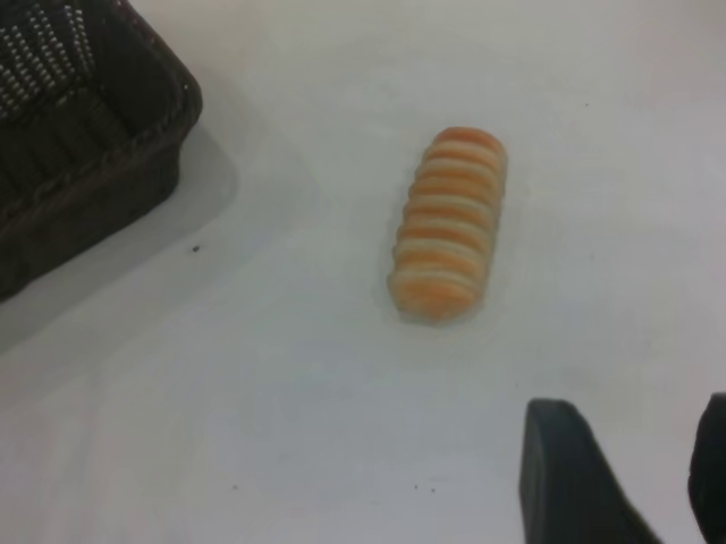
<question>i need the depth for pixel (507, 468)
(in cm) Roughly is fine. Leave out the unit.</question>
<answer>40</answer>
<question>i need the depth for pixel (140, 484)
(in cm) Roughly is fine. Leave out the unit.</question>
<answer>41</answer>
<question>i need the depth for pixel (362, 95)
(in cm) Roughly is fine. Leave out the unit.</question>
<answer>56</answer>
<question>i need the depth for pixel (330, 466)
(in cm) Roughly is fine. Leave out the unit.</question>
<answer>41</answer>
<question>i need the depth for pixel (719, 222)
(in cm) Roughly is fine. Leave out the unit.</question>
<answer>48</answer>
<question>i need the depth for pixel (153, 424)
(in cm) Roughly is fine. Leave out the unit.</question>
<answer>43</answer>
